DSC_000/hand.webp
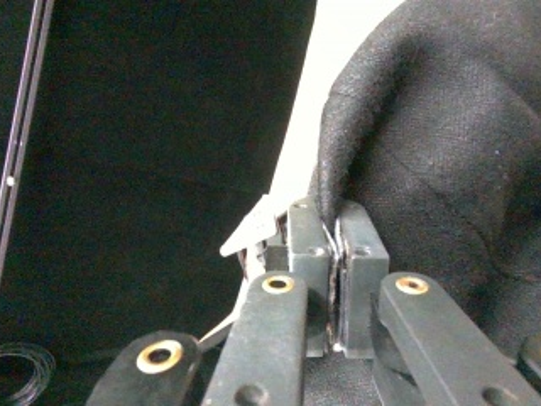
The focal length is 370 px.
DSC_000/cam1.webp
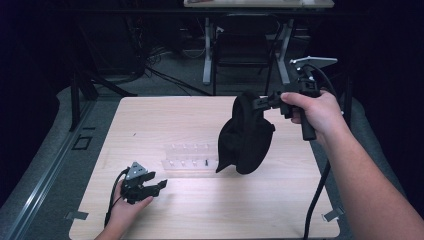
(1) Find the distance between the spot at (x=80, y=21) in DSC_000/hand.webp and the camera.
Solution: Around 39.7 inches
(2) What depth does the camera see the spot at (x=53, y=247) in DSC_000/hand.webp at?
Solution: Around 45.7 inches
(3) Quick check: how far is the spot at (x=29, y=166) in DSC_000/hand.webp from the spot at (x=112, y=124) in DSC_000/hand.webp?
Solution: Around 9.9 inches
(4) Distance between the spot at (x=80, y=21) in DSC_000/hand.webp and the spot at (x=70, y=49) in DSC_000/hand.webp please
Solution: Around 3.2 inches
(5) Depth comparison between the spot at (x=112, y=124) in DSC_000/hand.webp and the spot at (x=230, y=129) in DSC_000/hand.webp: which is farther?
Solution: The spot at (x=230, y=129) in DSC_000/hand.webp
